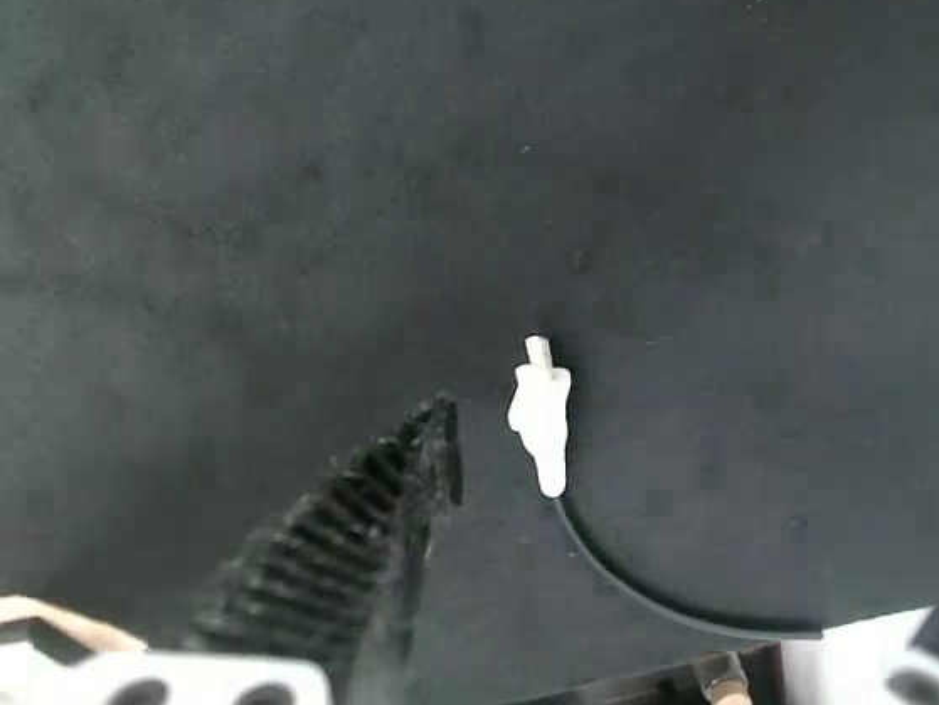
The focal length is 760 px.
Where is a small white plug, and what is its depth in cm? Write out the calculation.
Position in the image: (541, 402)
Endpoints: (536, 464), (543, 336)
Span in the image = sqrt((543 - 536)^2 + (464 - 336)^2) = 128 px
Real span: about 3.9 cm
Depth = focal length * real span / span in the image = 760 * 3.9 / 128 = 23.2 cm
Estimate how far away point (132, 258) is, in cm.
20.5
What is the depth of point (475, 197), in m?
0.204
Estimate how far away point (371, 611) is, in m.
0.088
